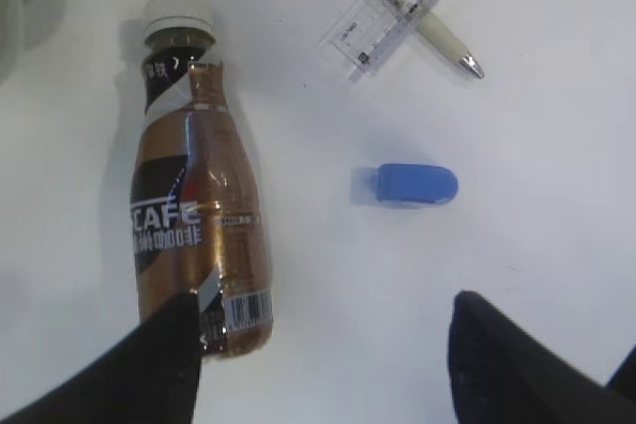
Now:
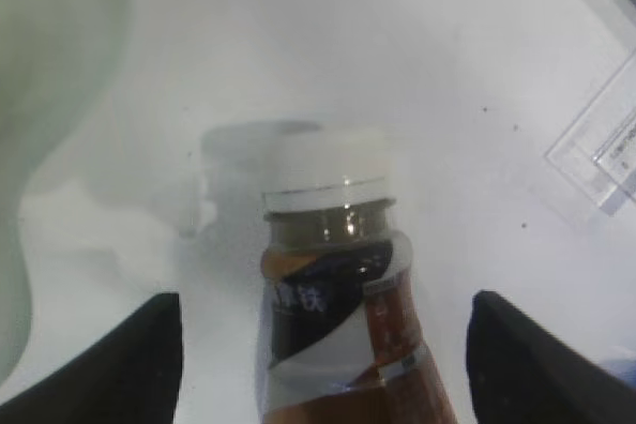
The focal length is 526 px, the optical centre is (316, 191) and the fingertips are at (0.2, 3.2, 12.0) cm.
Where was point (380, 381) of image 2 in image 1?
[194, 108]
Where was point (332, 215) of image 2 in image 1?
[175, 31]
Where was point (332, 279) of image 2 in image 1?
[172, 59]
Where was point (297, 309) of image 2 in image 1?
[155, 78]
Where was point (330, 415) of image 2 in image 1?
[168, 122]
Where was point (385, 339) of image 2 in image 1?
[199, 92]
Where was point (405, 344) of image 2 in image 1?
[211, 98]
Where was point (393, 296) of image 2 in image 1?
[206, 75]
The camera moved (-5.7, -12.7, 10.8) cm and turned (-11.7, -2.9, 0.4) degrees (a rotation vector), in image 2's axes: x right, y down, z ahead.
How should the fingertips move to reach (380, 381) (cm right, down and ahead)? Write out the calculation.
Match in image 1: (194, 108)
Lens distortion: small
Corrected for the turn = (194, 108) rotated by (11.7, 2.9, -0.4) degrees = (215, -5)
Disparity in y = -5 - 381 = -386 px
Pixels from centre = -5 - 191 = -196 px
Depth = (focal length * move down - pixels from centre * move ahead) / disparity = (526 * (-12.7) - (-196) * 10.8) / (-386) = (-6680.2 - (-2116.8)) / (-386) = -4563.4 / (-386) = 11.8 cm
Right of the camera = (x - centre x) * depth / focal length = (380 - 316) * 11.8 / 526 = 1.4 cm
Down from the camera = (y - centre y) * depth / focal length = (381 - 191) * 11.8 / 526 = 4.3 cm
From the fingertips = (right, down, depth) - fingertips = (1.4, 4.3, 11.8) - (0.2, 3.2, 12.0) = (1.2, 1.1, -0.2) cm
Between the fingers? yes
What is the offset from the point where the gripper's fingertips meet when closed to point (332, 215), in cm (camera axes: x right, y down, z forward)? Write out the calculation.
Match in image 1: (175, 31)
Lens distortion: small
Corrected for the turn = (175, 31) rotated by (11.7, 2.9, -0.4) degrees = (191, -92)
Disparity in y = -92 - 215 = -307 px
Pixels from centre = -92 - 191 = -283 px
Depth = (focal length * move down - pixels from centre * move ahead) / disparity = (526 * (-12.7) - (-283) * 10.8) / (-307) = (-6680.2 - (-3056.4)) / (-307) = -3623.8 / (-307) = 11.8 cm
Right of the camera = (x - centre x) * depth / focal length = (332 - 316) * 11.8 / 526 = 0.4 cm
Down from the camera = (y - centre y) * depth / focal length = (215 - 191) * 11.8 / 526 = 0.5 cm
From the fingertips = (right, down, depth) - fingertips = (0.4, 0.5, 11.8) - (0.2, 3.2, 12.0) = (0.2, -2.7, -0.2) cm
Between the fingers? no
